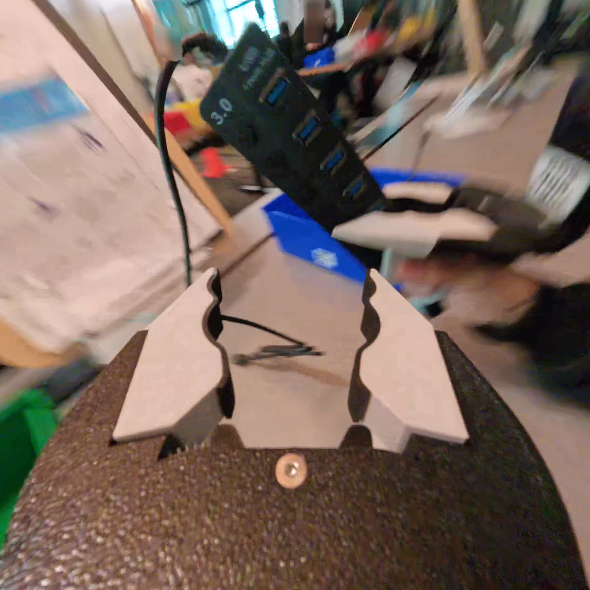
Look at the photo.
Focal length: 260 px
Pixel [85, 185] is at a depth of 33 centimetres.
Pixel [395, 152] is at a depth of 82 centimetres.
Pixel [231, 329] is at a depth of 42 centimetres.
Pixel [178, 249] is at a depth of 39 centimetres.
Pixel [60, 225] is at a depth of 32 centimetres.
Pixel [169, 243] is at a depth of 39 centimetres.
